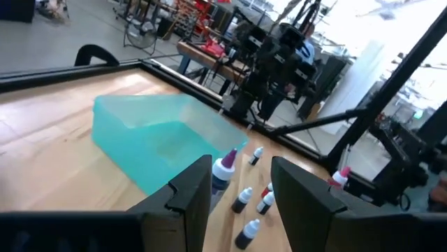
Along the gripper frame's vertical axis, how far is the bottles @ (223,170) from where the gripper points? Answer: Down: 3.4 inches.
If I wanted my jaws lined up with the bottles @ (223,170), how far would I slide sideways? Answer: Left: 0.5 inches.
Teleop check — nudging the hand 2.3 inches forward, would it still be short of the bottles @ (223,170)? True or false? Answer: True.
